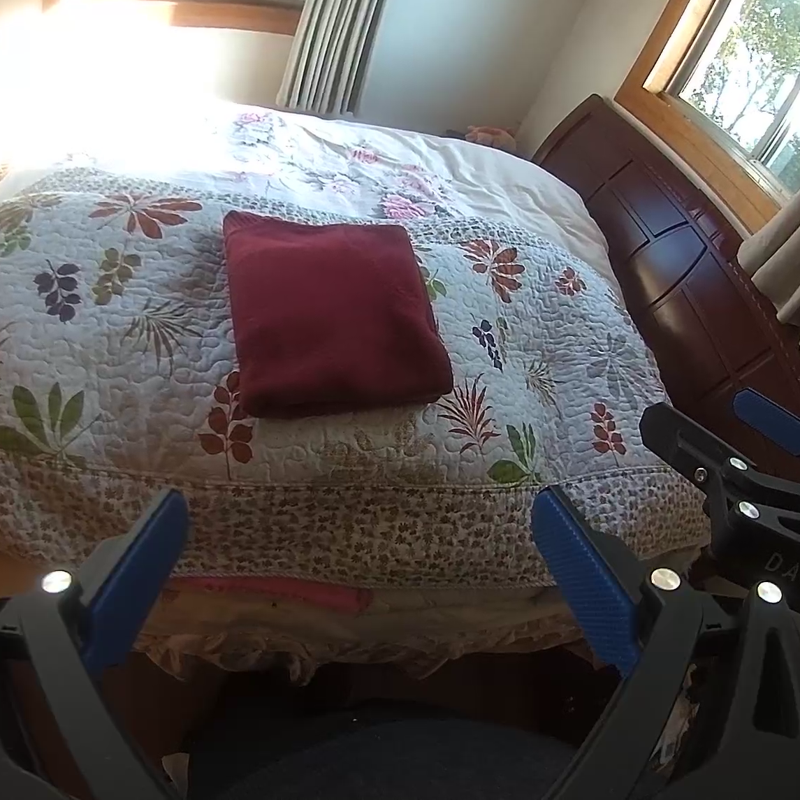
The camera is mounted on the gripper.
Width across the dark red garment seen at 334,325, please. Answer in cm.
Something like 22.7 centimetres.

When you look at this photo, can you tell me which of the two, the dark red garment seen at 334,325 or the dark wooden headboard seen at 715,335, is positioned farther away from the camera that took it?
The dark wooden headboard is further.

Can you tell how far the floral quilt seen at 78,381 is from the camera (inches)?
I'd estimate 16.1 inches.

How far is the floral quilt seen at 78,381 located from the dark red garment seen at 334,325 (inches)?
They're about 11.9 inches apart.

